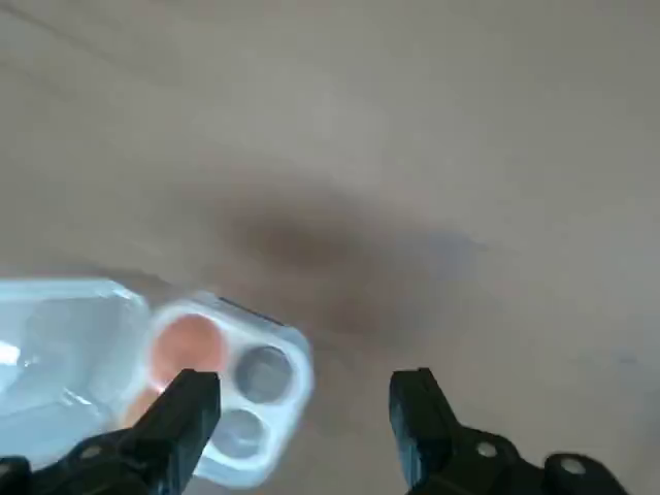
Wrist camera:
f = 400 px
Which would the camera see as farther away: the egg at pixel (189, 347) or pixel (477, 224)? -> The farther one is pixel (477, 224).
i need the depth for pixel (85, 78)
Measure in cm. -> 23.8cm or so.
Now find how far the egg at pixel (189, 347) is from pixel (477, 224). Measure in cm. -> Somewhere around 19.0cm.
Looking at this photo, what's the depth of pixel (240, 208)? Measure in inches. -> Roughly 10.0in.
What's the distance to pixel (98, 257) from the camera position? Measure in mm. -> Looks like 259mm.
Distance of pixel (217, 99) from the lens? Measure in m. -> It's about 0.241m away.
